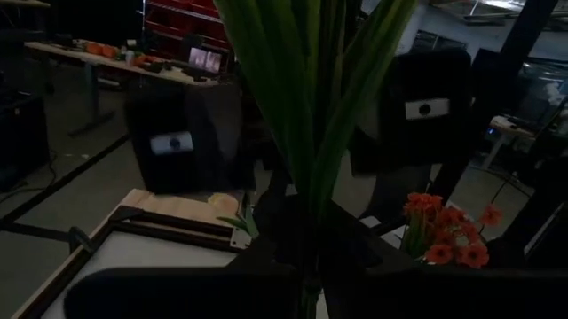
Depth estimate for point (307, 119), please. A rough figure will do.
Along the camera's viewing axis, point (307, 119) is 8 cm out.
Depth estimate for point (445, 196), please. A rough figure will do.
Along the camera's viewing axis, point (445, 196) is 63 cm out.
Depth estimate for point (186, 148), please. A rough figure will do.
Along the camera's viewing axis, point (186, 148) is 16 cm out.
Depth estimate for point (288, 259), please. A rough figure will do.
Along the camera's viewing axis, point (288, 259) is 6 cm out.
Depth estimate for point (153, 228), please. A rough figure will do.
Along the camera's viewing axis, point (153, 228) is 71 cm out.
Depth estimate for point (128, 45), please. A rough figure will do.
Along the camera's viewing axis, point (128, 45) is 269 cm out.
